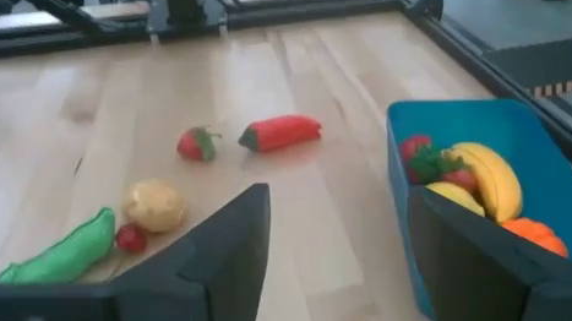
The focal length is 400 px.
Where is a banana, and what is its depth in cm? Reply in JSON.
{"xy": [497, 181], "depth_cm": 33.0}
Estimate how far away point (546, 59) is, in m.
2.196
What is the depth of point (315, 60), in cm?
57.0
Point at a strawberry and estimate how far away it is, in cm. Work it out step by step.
Pixel: (196, 148)
Endpoints: (179, 141), (214, 145)
Span in the image = sqrt((214 - 179)^2 + (145 - 141)^2) = 35 px
Physical span ≈ 3.4 cm
Distance = focal length * physical span / span in the image = 400 * 3.4 / 35 = 38.9 cm
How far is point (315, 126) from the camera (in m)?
0.420
